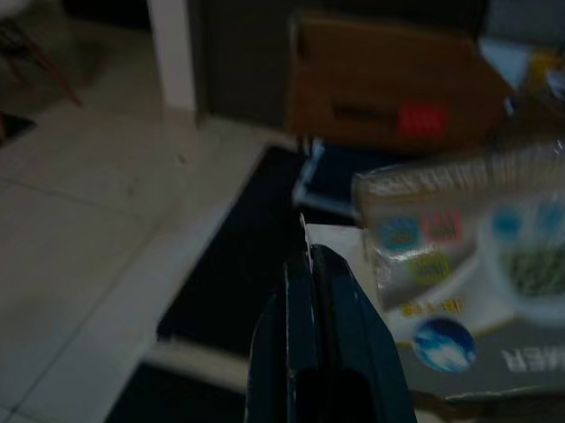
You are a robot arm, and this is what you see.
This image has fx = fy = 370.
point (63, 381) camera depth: 78 centimetres
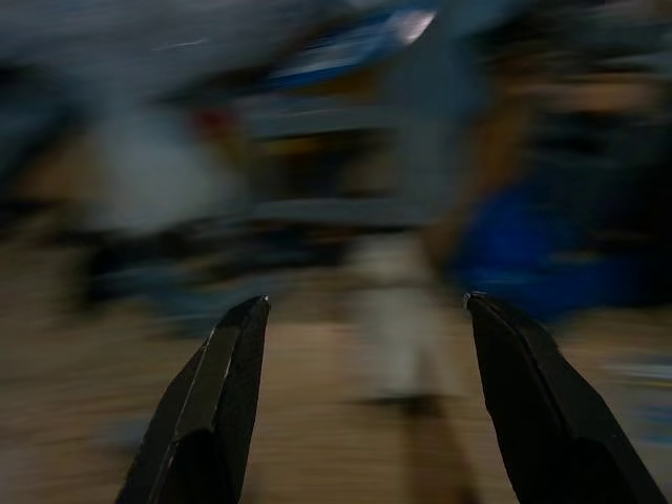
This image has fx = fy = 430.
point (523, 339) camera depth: 8 centimetres
